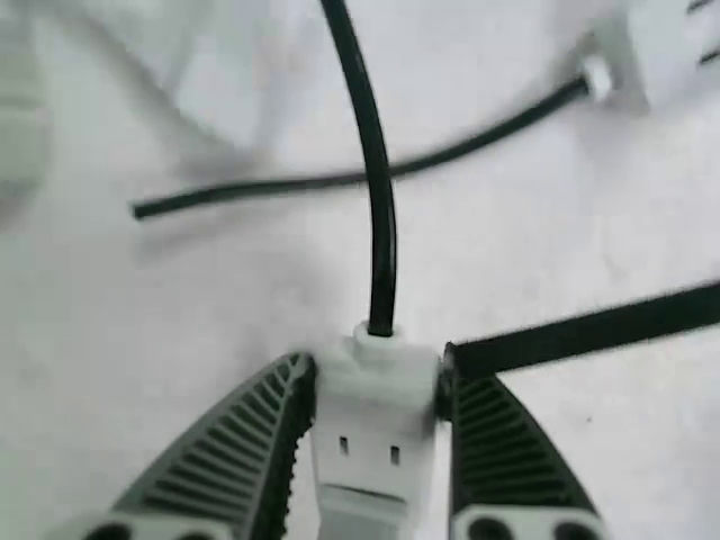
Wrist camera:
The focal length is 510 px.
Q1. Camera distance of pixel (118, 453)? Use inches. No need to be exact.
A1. Roughly 7 in

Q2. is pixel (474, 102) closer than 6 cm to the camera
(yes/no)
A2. No

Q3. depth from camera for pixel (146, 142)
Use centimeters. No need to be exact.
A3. Roughly 14 cm

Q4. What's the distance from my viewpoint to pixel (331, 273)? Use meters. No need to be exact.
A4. Roughly 0.16 m

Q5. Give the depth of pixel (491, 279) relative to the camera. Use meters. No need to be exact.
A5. Roughly 0.16 m

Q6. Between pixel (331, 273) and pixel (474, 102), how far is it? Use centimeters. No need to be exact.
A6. Roughly 6 cm

